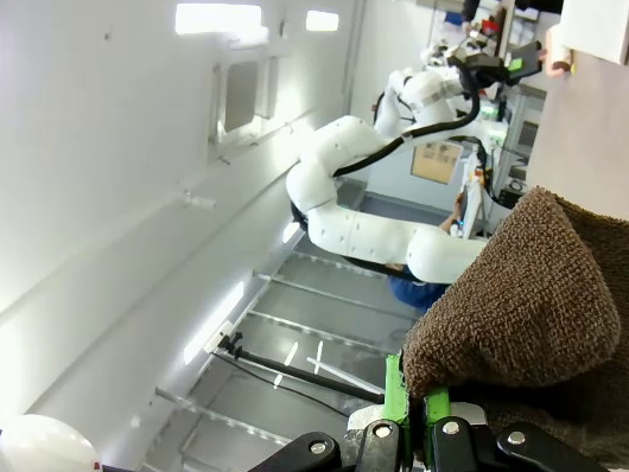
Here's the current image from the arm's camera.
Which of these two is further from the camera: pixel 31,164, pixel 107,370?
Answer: Pixel 107,370.
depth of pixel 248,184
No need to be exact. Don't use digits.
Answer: Three hundred fifty-four centimetres.
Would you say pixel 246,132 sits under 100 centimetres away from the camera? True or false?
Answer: False.
